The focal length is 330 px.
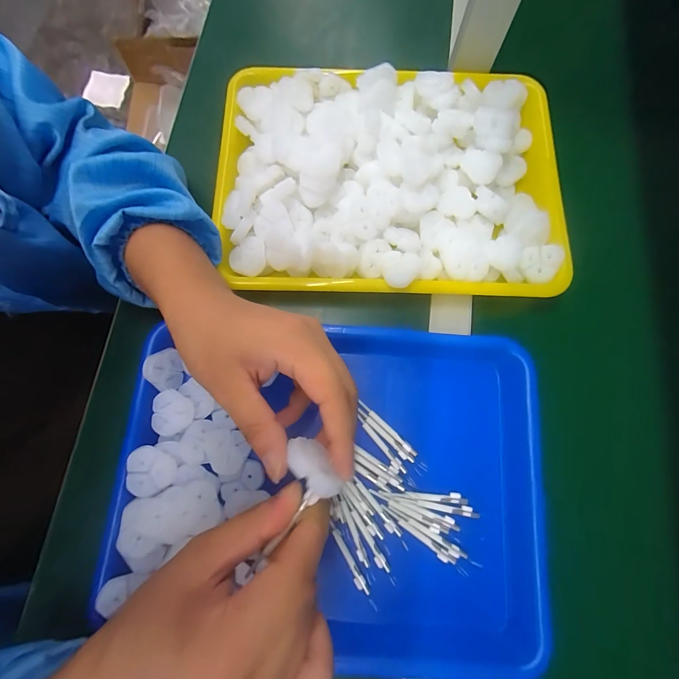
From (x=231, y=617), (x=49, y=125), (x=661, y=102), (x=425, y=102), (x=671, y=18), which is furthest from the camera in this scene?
(x=661, y=102)

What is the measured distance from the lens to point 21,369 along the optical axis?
0.282m

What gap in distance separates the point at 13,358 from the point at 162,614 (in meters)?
0.252

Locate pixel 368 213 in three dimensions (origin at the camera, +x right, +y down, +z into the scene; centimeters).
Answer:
(2.6, -11.5, 30.3)

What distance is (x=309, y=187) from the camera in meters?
0.308

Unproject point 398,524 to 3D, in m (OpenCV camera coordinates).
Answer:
(0.049, 0.152, 0.271)

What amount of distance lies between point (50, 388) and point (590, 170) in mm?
1064

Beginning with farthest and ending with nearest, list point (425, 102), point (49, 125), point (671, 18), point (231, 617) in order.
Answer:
point (671, 18) → point (425, 102) → point (49, 125) → point (231, 617)

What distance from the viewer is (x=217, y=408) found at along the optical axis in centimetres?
28.5

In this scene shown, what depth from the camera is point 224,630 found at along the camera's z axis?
0.137 metres

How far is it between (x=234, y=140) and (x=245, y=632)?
0.384m

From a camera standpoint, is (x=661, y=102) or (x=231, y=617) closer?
(x=231, y=617)

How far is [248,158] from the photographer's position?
1.070 ft

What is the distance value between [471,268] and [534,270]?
0.215 feet

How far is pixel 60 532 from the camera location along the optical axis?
0.944ft

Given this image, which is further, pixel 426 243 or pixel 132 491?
pixel 426 243

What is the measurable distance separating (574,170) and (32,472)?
1.097 metres

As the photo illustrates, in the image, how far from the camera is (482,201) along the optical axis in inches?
12.57

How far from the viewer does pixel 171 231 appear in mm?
253

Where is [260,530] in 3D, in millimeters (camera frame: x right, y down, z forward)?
(-42, 101, 175)

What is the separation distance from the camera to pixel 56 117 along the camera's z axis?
0.785ft

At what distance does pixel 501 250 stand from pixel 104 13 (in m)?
1.570

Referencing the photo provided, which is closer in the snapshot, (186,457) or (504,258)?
(186,457)
